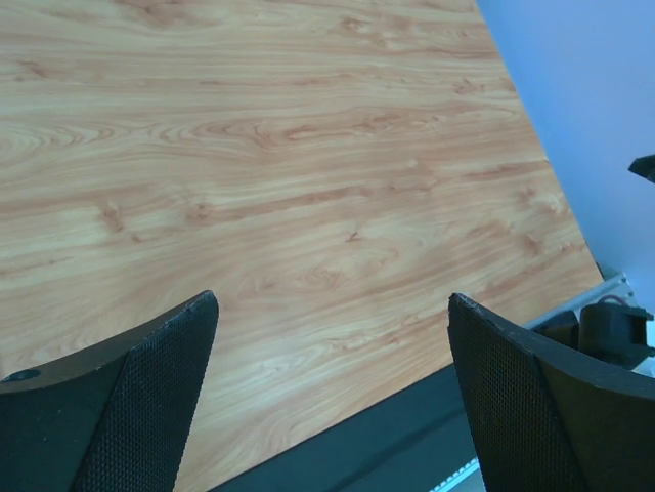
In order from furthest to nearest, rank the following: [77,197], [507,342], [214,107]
[214,107] → [77,197] → [507,342]

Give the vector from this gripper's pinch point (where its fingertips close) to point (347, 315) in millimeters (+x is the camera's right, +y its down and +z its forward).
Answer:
(17, 61, 344)

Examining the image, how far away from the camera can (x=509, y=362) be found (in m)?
0.10

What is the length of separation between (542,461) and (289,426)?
1.257 feet

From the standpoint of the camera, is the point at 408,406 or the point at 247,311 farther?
the point at 408,406

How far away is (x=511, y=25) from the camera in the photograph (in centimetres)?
86.0

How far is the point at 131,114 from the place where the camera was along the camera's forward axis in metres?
0.45

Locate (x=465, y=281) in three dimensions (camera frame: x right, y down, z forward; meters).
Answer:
(0.196, 0.048, 0.597)

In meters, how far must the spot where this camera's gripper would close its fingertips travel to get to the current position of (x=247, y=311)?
0.31

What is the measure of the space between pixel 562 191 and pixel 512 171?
0.466ft

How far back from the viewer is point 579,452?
69 mm

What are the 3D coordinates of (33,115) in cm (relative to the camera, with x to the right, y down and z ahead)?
(-30.6, -13.6, 40.1)

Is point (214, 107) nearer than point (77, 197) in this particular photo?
No

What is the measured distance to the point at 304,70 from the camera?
22.81 inches

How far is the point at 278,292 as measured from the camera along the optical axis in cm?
46.3

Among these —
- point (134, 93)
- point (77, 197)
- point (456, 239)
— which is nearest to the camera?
point (77, 197)

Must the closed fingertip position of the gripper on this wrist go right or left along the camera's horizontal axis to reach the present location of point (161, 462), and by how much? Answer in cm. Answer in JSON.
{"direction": "left", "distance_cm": 4.3}

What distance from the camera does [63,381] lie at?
66mm

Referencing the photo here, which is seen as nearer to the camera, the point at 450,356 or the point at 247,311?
the point at 247,311

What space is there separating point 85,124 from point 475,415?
1.538ft

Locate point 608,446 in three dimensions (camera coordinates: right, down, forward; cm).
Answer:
(4.3, 3.1, 6.2)

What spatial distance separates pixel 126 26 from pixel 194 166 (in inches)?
7.64

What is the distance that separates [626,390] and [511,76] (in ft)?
3.20

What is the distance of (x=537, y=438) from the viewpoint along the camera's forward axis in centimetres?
8.3

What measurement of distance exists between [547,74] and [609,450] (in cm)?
94.6

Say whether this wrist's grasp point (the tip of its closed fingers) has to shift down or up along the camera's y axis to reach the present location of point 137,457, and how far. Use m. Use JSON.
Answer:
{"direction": "down", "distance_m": 0.027}

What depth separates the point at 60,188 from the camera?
1.289ft
